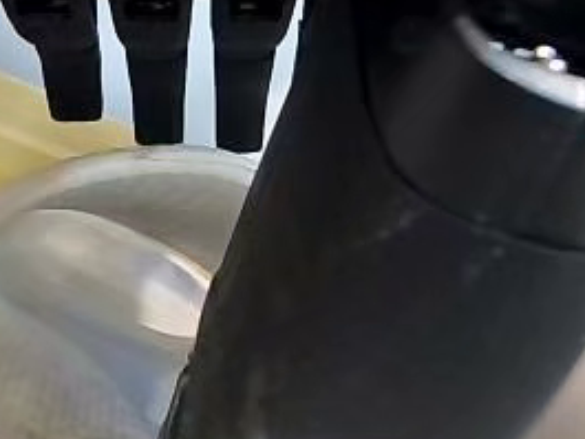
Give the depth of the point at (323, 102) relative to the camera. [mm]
60 mm

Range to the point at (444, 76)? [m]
0.052 m

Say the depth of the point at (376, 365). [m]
0.069 m

